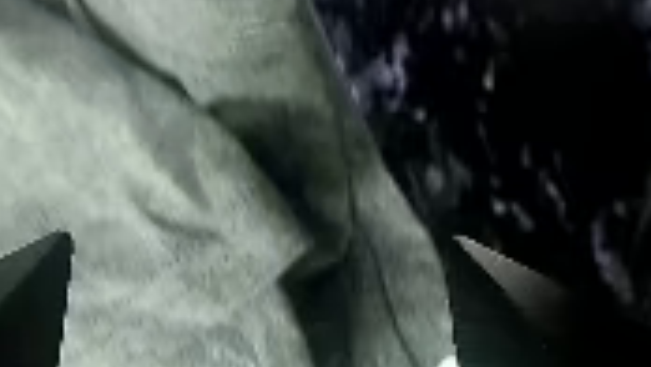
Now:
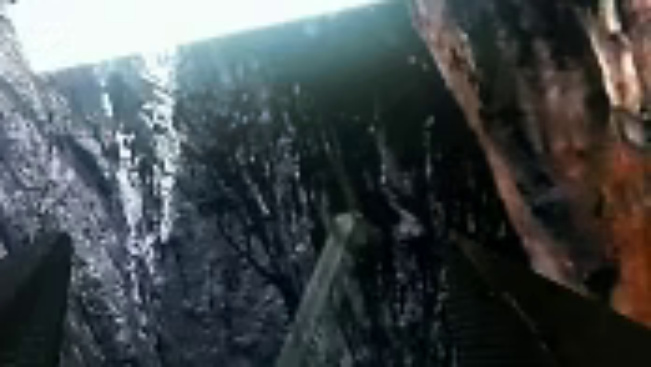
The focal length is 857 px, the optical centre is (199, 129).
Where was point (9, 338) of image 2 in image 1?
on the gripper
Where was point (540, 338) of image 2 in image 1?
on the gripper
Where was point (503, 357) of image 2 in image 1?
on the gripper
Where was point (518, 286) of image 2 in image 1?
on the gripper
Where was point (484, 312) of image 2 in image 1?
on the gripper
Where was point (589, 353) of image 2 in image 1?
on the gripper
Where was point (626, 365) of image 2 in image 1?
on the gripper
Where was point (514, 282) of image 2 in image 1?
on the gripper
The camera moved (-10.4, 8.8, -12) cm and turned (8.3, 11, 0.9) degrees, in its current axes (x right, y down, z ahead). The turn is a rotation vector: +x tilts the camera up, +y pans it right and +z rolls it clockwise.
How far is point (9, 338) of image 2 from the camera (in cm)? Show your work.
Match in image 1: it moves with the camera, so can't triangulate
Depth: about 13.3 cm
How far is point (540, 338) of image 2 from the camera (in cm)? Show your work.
Match in image 1: it moves with the camera, so can't triangulate
Depth: about 12.1 cm
